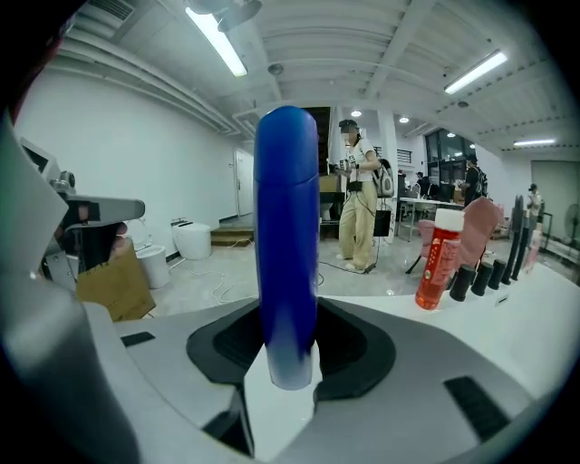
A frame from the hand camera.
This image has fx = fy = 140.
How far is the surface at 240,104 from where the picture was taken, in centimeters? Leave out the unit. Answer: 221.6
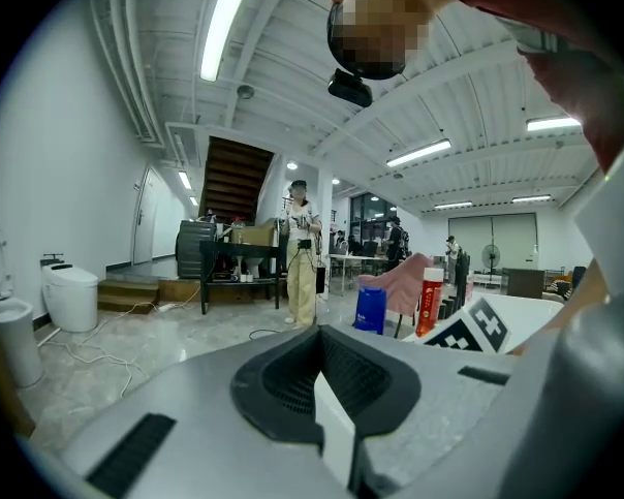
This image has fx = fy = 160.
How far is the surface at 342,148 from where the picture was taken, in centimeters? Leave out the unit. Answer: 280.9
